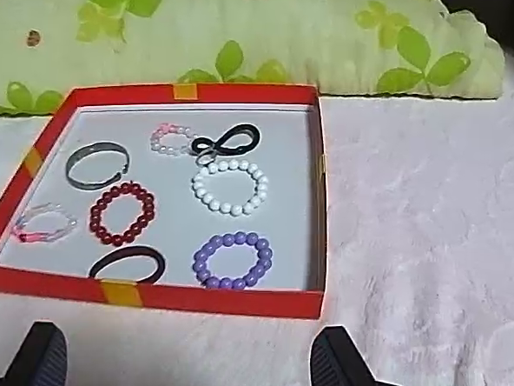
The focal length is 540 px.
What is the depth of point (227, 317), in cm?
36.3
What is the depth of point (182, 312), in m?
0.370
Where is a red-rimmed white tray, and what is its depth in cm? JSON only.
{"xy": [123, 116], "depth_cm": 56.9}
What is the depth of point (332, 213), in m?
0.435
